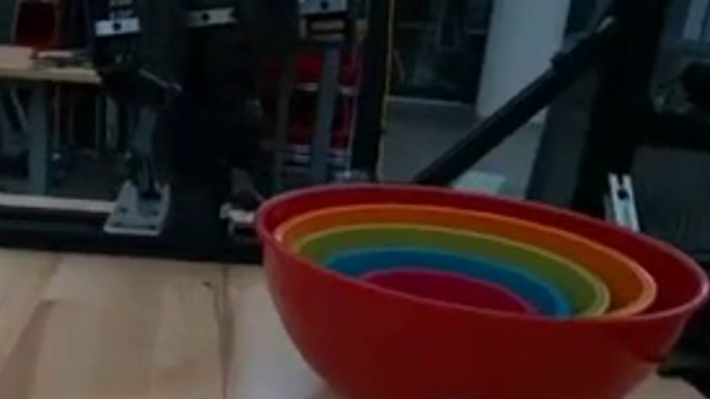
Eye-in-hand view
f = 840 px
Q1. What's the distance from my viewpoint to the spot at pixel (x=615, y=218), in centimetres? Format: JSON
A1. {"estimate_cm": 76.2}

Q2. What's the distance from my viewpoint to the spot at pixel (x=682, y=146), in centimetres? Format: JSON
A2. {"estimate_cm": 80.8}

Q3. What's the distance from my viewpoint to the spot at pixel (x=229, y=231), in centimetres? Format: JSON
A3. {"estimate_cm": 76.5}

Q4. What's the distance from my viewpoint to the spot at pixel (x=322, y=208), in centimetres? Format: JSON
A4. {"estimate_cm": 57.2}

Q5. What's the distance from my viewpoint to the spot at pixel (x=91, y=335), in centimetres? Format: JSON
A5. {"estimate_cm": 57.0}

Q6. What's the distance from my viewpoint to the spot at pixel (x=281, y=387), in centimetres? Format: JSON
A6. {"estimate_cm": 53.2}

